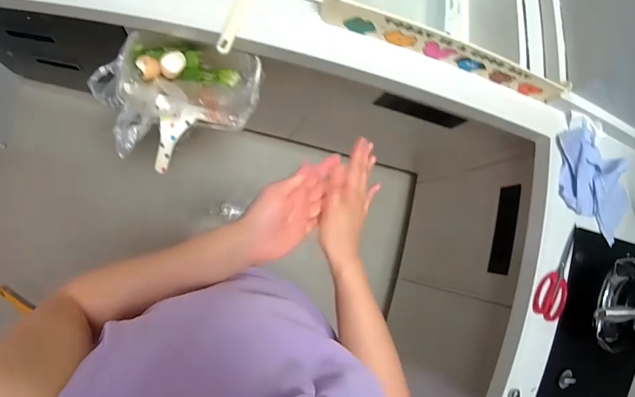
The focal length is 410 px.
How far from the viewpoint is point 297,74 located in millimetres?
1199

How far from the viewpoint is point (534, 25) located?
73.8 centimetres

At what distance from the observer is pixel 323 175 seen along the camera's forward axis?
0.47 meters

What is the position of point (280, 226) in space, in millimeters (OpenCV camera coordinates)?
(-37, 28, 414)

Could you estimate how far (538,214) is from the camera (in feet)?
2.34

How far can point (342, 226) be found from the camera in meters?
0.48

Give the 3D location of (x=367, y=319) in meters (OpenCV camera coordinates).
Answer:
(0.062, 0.141, 0.465)

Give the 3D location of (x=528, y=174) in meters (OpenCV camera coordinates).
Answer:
(0.461, -0.040, 0.800)

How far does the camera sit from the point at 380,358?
1.476ft

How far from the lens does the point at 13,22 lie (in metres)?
0.66

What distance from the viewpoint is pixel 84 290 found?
351mm

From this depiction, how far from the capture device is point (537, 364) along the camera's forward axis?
68.0cm
